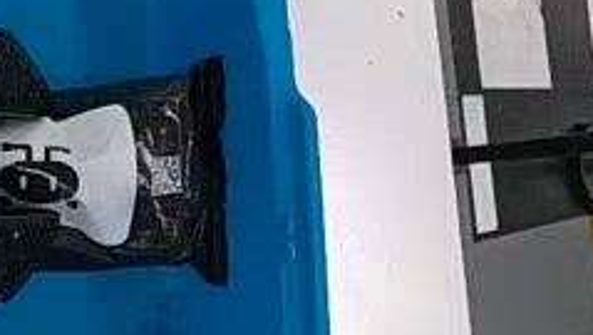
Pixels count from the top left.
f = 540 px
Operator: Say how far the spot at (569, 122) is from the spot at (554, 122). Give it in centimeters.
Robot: 9.5 cm
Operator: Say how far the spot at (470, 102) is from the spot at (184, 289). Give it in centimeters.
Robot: 155.3 cm
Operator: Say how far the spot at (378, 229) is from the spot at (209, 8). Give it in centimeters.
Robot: 16.1 cm
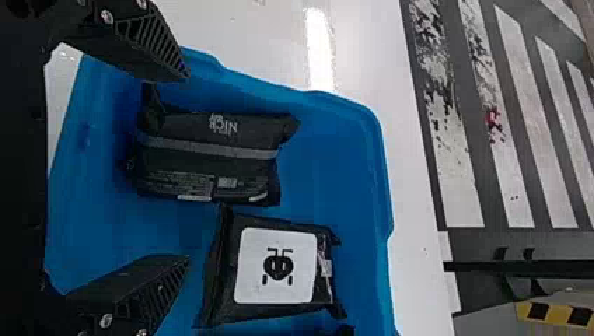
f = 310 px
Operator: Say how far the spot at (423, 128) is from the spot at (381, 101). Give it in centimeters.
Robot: 153.3 cm
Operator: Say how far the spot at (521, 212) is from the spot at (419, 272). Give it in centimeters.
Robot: 237.7 cm
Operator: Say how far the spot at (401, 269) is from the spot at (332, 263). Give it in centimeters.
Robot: 11.6 cm
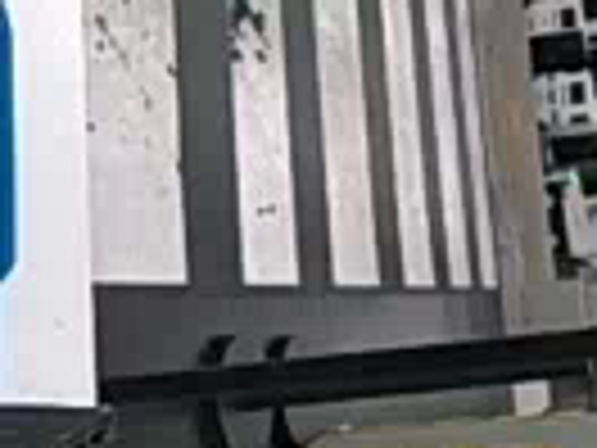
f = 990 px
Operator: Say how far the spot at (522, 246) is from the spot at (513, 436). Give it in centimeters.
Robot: 384.8 cm
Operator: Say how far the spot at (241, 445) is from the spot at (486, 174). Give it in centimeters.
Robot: 389.0 cm
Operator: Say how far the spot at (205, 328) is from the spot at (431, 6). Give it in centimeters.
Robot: 322.6 cm
